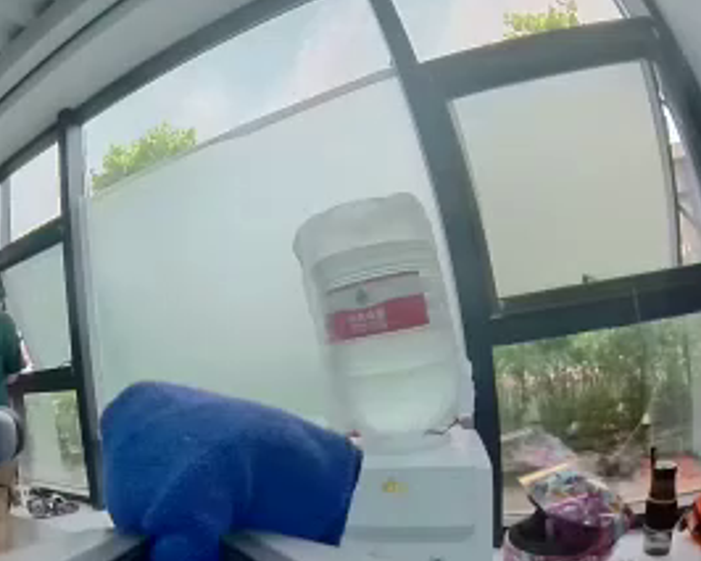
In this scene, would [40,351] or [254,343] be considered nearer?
[254,343]

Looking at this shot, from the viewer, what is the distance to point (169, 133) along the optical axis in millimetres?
1734

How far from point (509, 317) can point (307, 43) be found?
1.32 metres

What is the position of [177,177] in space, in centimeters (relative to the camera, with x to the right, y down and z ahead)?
(-75.0, -49.1, 168.7)

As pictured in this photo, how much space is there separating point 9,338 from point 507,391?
2.01 m

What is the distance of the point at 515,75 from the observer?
140.7 centimetres

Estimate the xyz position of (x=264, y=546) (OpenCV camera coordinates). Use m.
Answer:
(-0.017, 0.064, 0.083)

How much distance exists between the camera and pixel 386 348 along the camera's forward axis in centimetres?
71.7

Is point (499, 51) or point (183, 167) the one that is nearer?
point (499, 51)

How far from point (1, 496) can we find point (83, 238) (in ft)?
4.41

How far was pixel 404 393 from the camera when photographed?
27.87 inches

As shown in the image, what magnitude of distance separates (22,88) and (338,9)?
1.66 metres

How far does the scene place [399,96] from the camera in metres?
1.51

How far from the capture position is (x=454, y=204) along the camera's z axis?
1.34 meters

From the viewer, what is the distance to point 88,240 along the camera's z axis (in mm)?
1767

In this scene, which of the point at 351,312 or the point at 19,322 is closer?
the point at 351,312

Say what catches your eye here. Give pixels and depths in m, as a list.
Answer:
- dispenser (420,483): 0.638 m

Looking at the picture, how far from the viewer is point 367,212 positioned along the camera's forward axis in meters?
0.75
